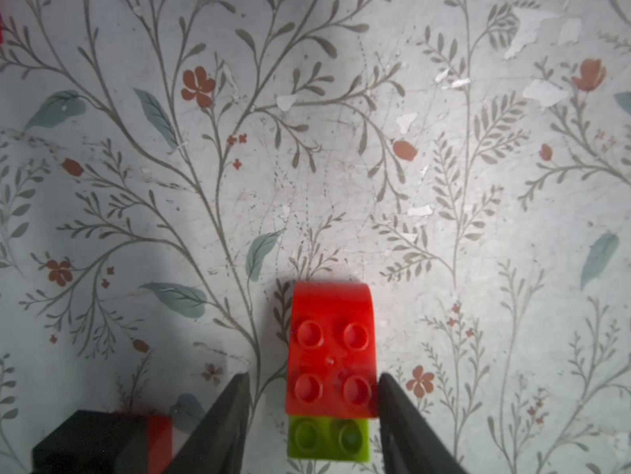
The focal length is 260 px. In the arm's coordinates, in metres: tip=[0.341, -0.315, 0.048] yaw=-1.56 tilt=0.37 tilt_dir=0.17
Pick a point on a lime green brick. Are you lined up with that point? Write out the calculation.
Lime green brick: at (327, 437)
Where the gripper would land: (310, 385)
Offset right in the picture ≈ 0.007 m
Offset up in the picture ≈ -0.016 m
Picture right, in the arm's axes = (cos(yaw), sin(yaw)) = (cos(-1.56), sin(-1.56)) = (0.011, -1.000)
Picture up, in the arm's axes = (-sin(yaw), cos(yaw)) = (1.000, 0.011)
Move = offset right × picture right + offset up × picture up = 0.007 × (0.011, -1.000) + (-0.016) × (1.000, 0.011) = (-0.016, -0.007) m
Goal = tip + move = (0.341, -0.315) + (-0.016, -0.007) = (0.325, -0.322) m
Distance to move = √((-0.016)² + (-0.007)²) = 0.017 m
Lined up (within 0.02 m)? 0.017 < 0.02, so yes
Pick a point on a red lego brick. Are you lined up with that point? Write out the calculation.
Red lego brick: at (331, 349)
Where the gripper would land: (310, 385)
Offset right in the picture ≈ 0.008 m
Offset up in the picture ≈ 0.013 m
Picture right, in the arm's axes = (cos(yaw), sin(yaw)) = (cos(-1.56), sin(-1.56)) = (0.011, -1.000)
Picture up, in the arm's axes = (-sin(yaw), cos(yaw)) = (1.000, 0.011)
Move = offset right × picture right + offset up × picture up = 0.008 × (0.011, -1.000) + 0.013 × (1.000, 0.011) = (0.013, -0.008) m
Goal = tip + move = (0.341, -0.315) + (0.013, -0.008) = (0.354, -0.323) m
Distance to move = √(0.013² + (-0.008)²) = 0.015 m
Lined up (within 0.02 m)? 0.015 < 0.02, so yes
